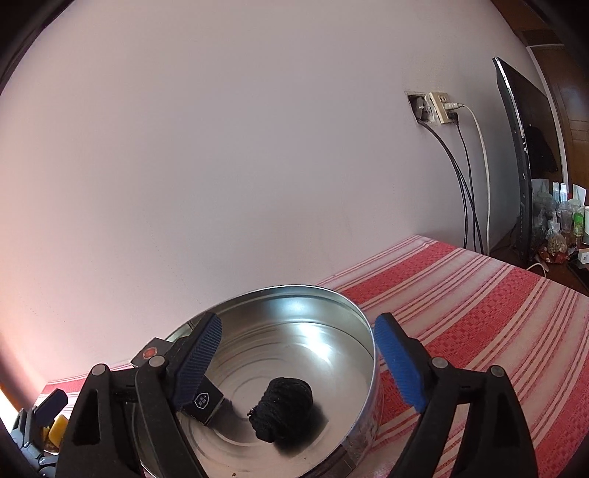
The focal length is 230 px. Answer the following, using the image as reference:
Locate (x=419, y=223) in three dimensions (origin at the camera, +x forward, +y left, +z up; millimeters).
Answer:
(439, -266, 62)

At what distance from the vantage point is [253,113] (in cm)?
30.8

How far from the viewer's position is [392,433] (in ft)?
0.40

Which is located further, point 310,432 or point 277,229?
point 277,229

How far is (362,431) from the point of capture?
9.8 centimetres

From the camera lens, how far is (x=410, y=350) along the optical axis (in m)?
0.08

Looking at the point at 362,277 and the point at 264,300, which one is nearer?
the point at 264,300

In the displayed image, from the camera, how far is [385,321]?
3.96 inches

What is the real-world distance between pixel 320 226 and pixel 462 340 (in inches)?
11.05

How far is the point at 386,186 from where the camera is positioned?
1.306 feet

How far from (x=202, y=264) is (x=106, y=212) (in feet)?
0.65

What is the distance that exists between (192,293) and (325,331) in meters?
0.23

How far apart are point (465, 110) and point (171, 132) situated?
71.5cm

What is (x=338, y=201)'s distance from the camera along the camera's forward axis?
0.38 metres

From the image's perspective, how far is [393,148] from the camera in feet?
1.26

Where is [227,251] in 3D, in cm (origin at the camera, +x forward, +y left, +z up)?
(35.2, 10.9, 0.1)

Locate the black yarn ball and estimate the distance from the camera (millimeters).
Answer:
(282, 412), 137 millimeters

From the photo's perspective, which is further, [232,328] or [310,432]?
[232,328]
